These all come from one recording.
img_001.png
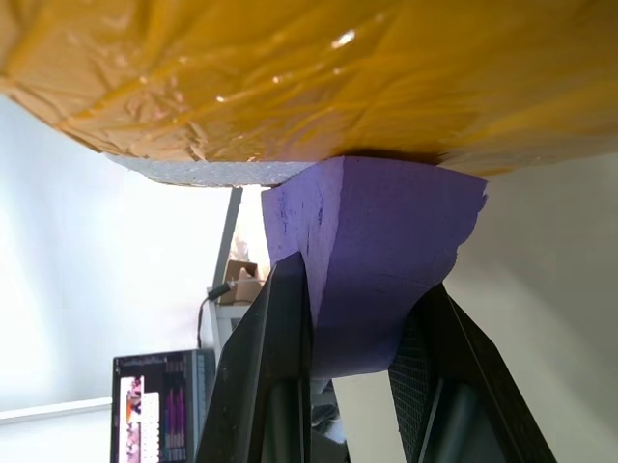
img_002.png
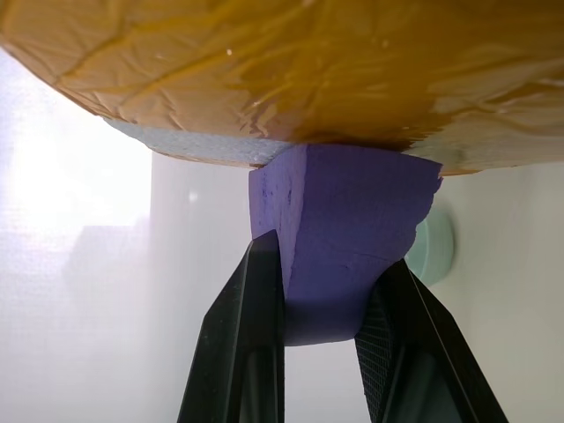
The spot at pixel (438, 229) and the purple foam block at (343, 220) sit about 389 millimetres from each other.
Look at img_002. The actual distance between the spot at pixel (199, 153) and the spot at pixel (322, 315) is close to 48 millimetres.
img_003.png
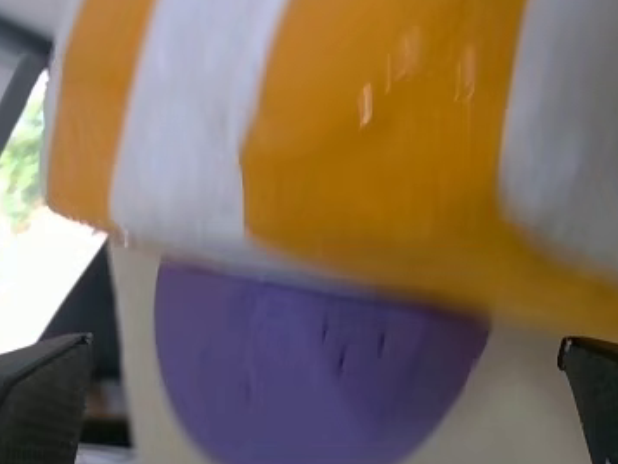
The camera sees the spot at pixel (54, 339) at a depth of 94 millimetres.
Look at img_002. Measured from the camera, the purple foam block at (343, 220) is 62 millimetres away.
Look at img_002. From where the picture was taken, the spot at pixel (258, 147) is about 70 millimetres away.
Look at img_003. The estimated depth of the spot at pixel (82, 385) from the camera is 93 millimetres.
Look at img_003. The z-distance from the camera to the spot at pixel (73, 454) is 89 millimetres.
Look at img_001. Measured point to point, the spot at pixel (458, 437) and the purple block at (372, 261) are 33 millimetres apart.
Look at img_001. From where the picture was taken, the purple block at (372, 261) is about 62 millimetres away.
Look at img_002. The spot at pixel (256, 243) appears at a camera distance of 79 millimetres.
